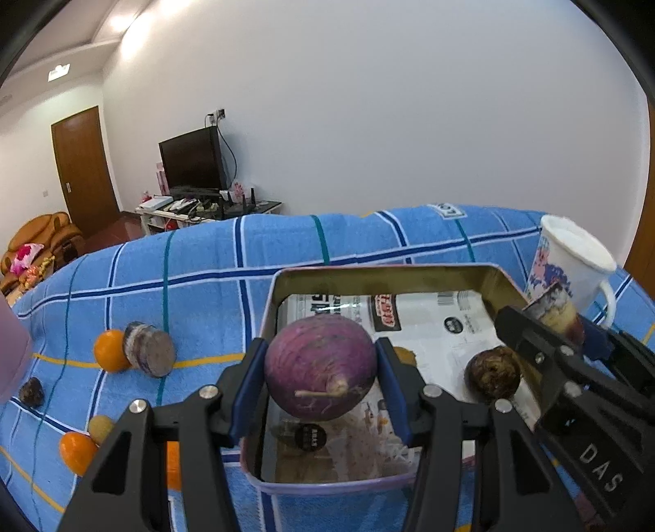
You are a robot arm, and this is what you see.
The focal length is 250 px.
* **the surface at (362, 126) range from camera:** 994 millimeters
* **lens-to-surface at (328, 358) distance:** 89 millimeters
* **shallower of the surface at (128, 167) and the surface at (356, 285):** The surface at (356, 285)
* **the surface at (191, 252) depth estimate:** 218 millimeters
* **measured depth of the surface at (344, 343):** 94 millimeters
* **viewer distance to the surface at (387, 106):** 883 millimeters
